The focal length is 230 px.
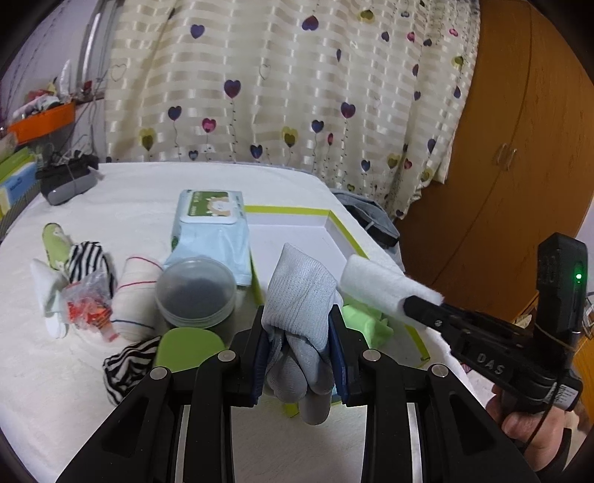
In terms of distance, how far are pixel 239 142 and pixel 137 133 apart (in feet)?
1.114

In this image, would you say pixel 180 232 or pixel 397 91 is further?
pixel 397 91

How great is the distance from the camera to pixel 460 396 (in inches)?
1.87

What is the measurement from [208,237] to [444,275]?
0.998 meters

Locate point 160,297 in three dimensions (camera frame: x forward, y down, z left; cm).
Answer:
(15.4, 3.5, 10.7)

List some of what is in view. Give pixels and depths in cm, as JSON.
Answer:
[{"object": "towel", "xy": [375, 282], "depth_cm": 19.7}, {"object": "rolled cloth", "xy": [135, 294], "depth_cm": 16.1}, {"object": "white-covered table", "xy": [122, 193], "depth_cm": 33.9}, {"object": "green-edged white box", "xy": [336, 227], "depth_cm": 36.5}, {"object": "round lidded tub", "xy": [195, 290], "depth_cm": 17.0}, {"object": "green cloth", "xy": [365, 323], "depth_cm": 21.5}]

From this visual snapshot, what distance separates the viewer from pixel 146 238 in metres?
0.275

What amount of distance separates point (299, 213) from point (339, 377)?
0.310 m

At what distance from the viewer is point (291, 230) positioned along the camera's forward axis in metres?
0.363

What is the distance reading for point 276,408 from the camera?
0.530 ft

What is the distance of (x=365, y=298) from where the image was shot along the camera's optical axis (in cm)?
20.3

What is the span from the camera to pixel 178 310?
152 millimetres

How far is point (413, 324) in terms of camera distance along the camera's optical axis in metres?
0.186

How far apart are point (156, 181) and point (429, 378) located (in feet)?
1.673

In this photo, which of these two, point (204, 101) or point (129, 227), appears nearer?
point (129, 227)

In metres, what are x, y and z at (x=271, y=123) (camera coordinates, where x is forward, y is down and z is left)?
(0.653, -0.417, 0.081)

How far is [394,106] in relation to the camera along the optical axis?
2.322ft

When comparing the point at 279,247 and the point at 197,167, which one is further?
the point at 197,167
